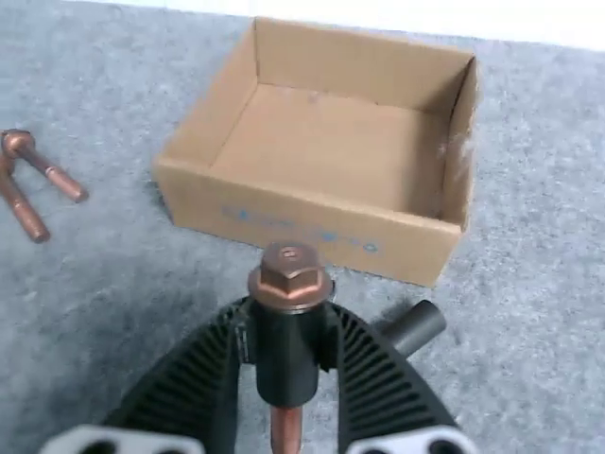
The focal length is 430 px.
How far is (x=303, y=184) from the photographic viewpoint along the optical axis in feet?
0.910

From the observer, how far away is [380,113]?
1.063ft

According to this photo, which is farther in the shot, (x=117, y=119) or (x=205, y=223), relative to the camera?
(x=117, y=119)

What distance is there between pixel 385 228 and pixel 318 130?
0.446ft

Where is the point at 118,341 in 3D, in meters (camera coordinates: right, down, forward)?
(-0.097, 0.057, 0.212)

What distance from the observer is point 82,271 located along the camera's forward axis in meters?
0.236

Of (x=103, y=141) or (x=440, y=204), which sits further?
(x=103, y=141)

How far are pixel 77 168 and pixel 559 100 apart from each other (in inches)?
14.26

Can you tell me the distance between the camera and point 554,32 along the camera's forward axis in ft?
1.252

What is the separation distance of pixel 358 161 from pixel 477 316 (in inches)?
5.01

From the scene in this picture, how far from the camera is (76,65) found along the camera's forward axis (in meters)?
0.357

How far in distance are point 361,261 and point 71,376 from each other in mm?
152

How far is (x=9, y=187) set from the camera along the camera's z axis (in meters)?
0.260

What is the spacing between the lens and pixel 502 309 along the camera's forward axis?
22.6cm

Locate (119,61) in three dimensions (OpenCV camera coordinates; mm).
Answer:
(-164, -141, 362)

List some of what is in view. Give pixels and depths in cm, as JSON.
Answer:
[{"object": "black sleeve", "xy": [285, 359], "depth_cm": 11.4}, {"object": "copper-brown bolt", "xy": [288, 275], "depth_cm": 10.7}]

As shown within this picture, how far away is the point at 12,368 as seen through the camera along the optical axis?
0.667ft

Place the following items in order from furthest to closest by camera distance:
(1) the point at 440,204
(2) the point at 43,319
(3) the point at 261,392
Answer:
1. (1) the point at 440,204
2. (2) the point at 43,319
3. (3) the point at 261,392
